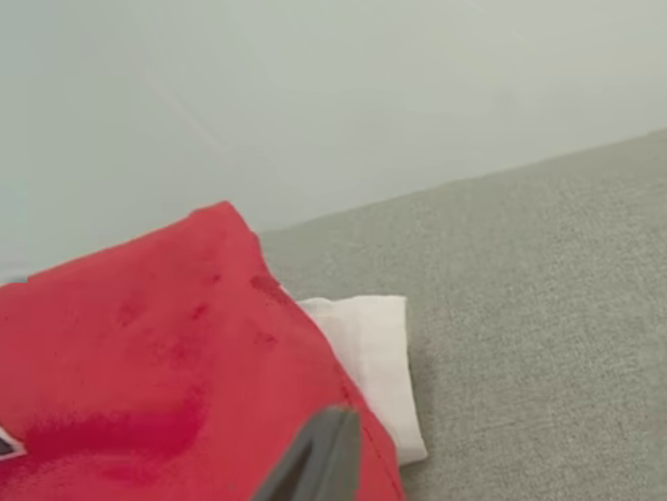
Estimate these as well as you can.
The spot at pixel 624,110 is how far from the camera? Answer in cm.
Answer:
59.5
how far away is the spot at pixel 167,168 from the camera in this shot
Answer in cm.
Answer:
65.6
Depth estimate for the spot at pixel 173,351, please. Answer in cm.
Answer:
23.2
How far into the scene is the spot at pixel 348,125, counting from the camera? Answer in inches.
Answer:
24.7
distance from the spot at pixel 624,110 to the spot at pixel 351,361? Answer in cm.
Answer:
44.0
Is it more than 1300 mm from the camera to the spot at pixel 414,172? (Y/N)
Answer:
N.
